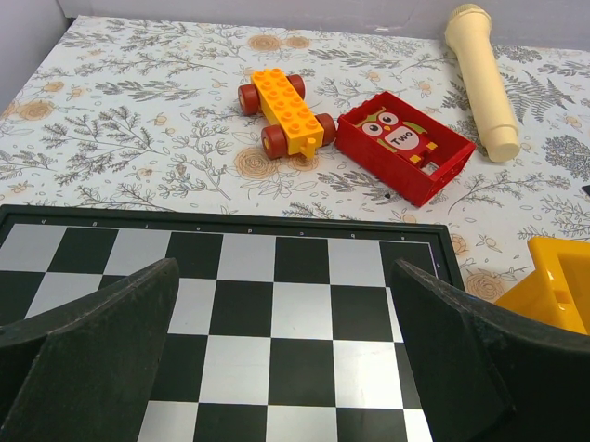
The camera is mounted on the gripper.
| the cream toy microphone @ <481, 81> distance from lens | 0.363 meters |
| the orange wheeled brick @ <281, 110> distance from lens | 0.318 meters |
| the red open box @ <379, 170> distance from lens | 0.308 meters |
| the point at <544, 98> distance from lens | 0.405 meters |
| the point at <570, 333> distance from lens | 0.076 meters |
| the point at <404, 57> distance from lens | 0.439 meters |
